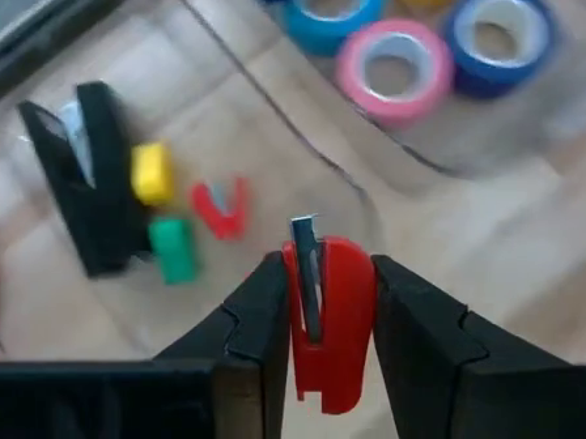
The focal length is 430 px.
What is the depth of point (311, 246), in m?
0.10
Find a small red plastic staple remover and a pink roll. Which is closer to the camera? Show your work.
Small red plastic staple remover: pixel (328, 264), depth ≈ 9.3 cm
Pink roll: pixel (395, 38), depth ≈ 24.7 cm
Depths: 9.3 < 24.7
Closer to the camera: small red plastic staple remover
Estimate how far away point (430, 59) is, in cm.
24.2
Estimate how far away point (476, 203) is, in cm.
25.7
